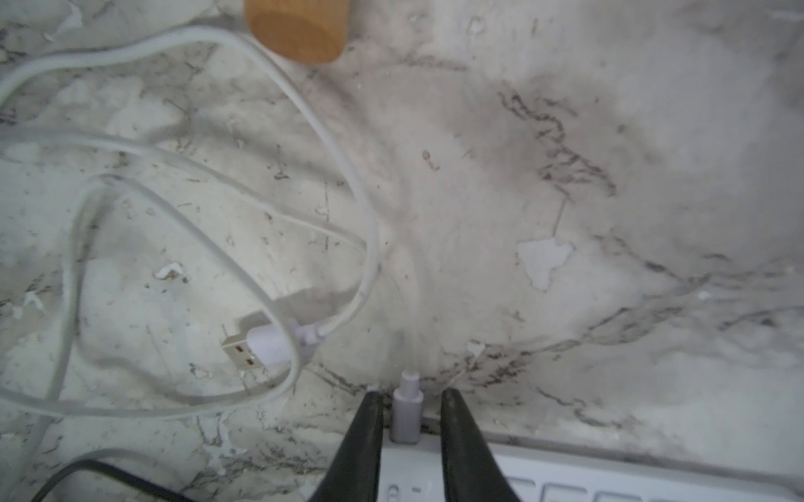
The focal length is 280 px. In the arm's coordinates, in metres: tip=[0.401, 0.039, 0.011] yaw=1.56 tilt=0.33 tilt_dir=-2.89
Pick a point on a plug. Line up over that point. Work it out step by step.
Plug: at (406, 413)
Going straight down, the gripper lands at: (405, 409)
Offset right in the image ≈ 0.001 m
Offset up in the image ≈ 0.000 m
Image right, in the arm's axes = (cos(yaw), sin(yaw)) = (cos(1.56), sin(1.56)) = (0.011, 1.000)
Image up, in the arm's axes = (-sin(yaw), cos(yaw)) = (-1.000, 0.011)
Move = offset right × image right + offset up × image up = 0.001 × (0.011, 1.000) + 0.000 × (-1.000, 0.011) = (0.000, 0.001) m
Goal = tip + move = (0.401, 0.039) + (0.000, 0.001) = (0.401, 0.040) m
Length of the move = √(0.000² + 0.001²) = 0.001 m
Lined up before moving (within 0.02 m)? 0.001 < 0.02, so yes
